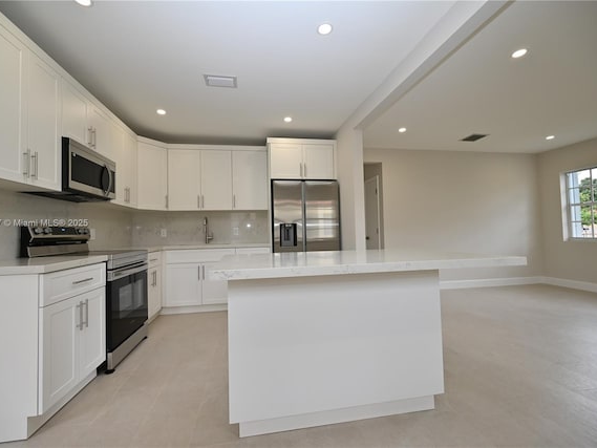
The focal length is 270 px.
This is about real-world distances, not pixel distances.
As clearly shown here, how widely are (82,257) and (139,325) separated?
3.32 feet

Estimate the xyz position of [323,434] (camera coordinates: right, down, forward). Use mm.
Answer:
(130, 1114, 1459)

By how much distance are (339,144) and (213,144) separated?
6.44ft

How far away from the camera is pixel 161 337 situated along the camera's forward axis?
285cm

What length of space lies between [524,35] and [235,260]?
2713 mm

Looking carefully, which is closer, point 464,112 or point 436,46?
point 436,46

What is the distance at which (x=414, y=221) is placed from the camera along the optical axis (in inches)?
196

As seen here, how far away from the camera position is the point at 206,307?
3746mm

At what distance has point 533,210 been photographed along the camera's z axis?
556 cm

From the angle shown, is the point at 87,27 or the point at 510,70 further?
the point at 510,70

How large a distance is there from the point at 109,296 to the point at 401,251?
2259mm

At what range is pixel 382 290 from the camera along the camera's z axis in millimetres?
1607

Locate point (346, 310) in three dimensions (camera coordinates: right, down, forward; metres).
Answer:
(0.27, 0.48, 1.56)

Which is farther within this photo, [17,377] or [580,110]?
[580,110]

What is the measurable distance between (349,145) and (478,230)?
11.3ft

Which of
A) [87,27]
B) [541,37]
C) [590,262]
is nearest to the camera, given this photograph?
[87,27]

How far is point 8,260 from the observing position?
1760 mm

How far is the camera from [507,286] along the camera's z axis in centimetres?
515

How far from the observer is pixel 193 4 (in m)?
1.70

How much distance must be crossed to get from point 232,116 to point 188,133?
0.92 m

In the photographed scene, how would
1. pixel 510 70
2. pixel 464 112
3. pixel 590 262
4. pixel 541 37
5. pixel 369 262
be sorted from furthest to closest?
1. pixel 590 262
2. pixel 464 112
3. pixel 510 70
4. pixel 541 37
5. pixel 369 262

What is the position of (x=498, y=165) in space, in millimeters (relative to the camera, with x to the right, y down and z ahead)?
(3839, -1131, 5421)

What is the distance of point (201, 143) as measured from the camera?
4.20m
